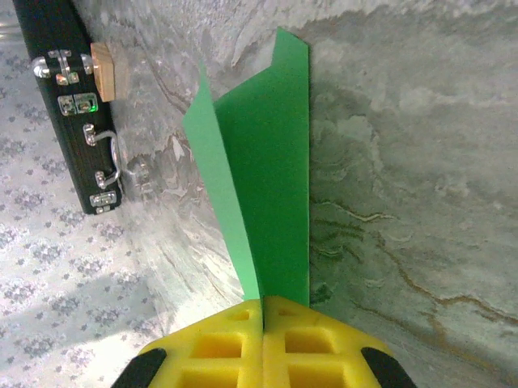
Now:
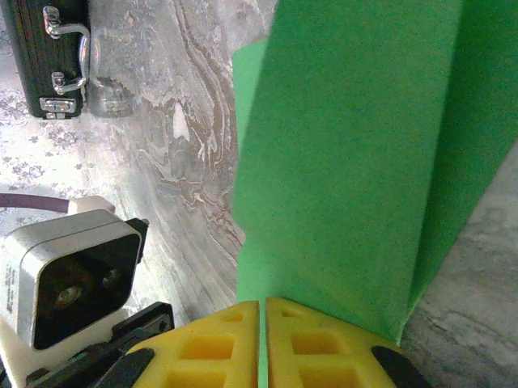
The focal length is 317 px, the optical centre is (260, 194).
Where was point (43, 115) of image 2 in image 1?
[94, 211]
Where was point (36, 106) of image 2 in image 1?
[88, 205]
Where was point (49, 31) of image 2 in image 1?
[89, 141]
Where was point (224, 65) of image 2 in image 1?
[185, 94]
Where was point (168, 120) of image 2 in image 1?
[171, 152]
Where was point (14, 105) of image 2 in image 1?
[71, 216]
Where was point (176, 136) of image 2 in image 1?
[177, 159]
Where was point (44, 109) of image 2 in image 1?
[93, 205]
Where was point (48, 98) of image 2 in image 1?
[95, 195]
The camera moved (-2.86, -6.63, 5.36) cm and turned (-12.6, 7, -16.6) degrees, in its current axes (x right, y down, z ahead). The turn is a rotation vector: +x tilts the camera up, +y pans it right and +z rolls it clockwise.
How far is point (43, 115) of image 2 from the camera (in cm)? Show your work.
In image 1: (94, 211)
Lens distortion: small
Corrected for the turn = (94, 211) rotated by (12.6, -7, 16.6) degrees = (48, 80)
Parallax in y = 80 - 115 = -35 px
Pixels from centre = 80 - 194 = -114 px
Depth = (focal length * move down - pixels from centre * move ahead) / parallax = (317 * (-6.63) - (-114) * 5.36) / (-35) = (-2101.71 - (-611.04)) / (-35) = -1490.67 / (-35) = 42.6 cm
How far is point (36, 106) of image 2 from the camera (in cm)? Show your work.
In image 1: (88, 205)
Lens distortion: small
Corrected for the turn = (88, 205) rotated by (12.6, -7, 16.6) degrees = (42, 71)
Parallax in y = 71 - 106 = -35 px
Pixels from centre = 71 - 194 = -123 px
Depth = (focal length * move down - pixels from centre * move ahead) / parallax = (317 * (-6.63) - (-123) * 5.36) / (-35) = (-2101.71 - (-659.28)) / (-35) = -1442.43 / (-35) = 41.2 cm
